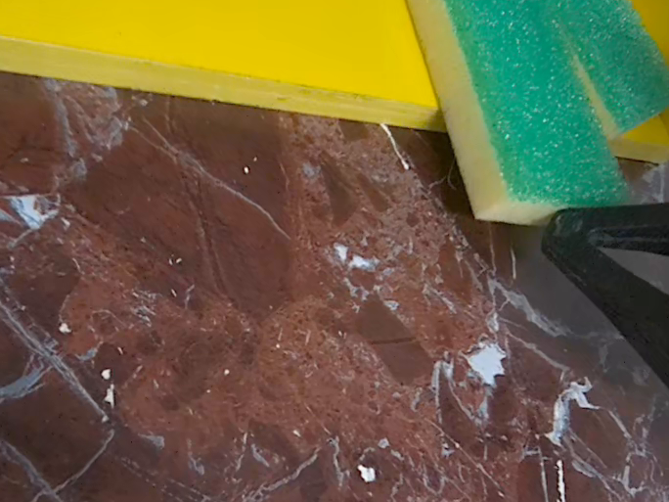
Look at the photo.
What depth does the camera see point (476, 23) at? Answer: about 29.3 cm
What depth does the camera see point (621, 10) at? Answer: about 38.3 cm
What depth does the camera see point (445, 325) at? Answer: about 25.8 cm
